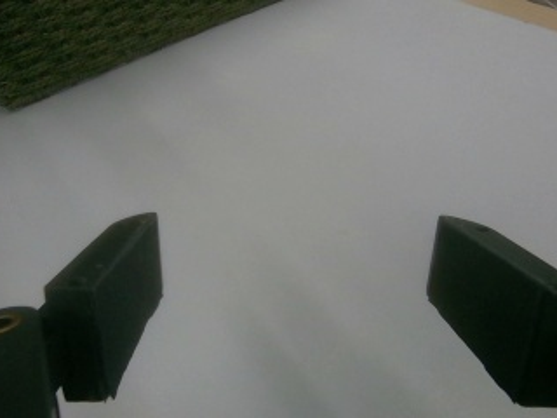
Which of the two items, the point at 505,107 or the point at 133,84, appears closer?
the point at 505,107

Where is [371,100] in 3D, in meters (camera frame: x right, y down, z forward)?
(0.072, -0.085, 0.299)

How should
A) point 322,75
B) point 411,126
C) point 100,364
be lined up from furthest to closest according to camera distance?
point 322,75 → point 411,126 → point 100,364

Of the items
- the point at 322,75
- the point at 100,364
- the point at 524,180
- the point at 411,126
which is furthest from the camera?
the point at 322,75

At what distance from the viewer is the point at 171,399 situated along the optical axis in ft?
0.547

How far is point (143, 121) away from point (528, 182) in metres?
0.272

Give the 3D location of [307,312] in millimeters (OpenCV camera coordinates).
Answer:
(14, 52, 191)

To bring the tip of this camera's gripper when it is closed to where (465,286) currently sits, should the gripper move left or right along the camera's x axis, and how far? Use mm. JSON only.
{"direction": "right", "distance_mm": 38}

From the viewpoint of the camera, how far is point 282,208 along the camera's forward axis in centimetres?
23.4

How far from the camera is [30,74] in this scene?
0.992ft

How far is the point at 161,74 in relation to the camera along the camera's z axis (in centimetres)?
33.8

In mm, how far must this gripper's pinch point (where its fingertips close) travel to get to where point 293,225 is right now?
113

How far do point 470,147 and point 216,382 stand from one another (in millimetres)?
218

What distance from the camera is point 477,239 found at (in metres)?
0.083

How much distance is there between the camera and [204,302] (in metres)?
0.196

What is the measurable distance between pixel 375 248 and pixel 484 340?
0.134 metres

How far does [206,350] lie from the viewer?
0.180 meters

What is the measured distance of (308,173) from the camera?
0.825 feet

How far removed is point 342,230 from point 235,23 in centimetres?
28.1

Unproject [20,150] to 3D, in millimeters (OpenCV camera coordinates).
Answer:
(-199, -45, 280)

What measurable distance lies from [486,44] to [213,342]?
13.43 inches

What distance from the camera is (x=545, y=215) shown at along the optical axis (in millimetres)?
223

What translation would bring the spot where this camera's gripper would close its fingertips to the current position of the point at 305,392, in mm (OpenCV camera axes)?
(8, 74, 54)

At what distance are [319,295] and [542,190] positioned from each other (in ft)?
0.502

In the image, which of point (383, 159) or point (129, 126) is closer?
point (383, 159)

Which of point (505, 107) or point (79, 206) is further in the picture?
point (505, 107)

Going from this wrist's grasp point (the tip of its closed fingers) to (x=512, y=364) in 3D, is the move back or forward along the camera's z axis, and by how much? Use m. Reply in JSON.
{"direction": "back", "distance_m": 0.040}
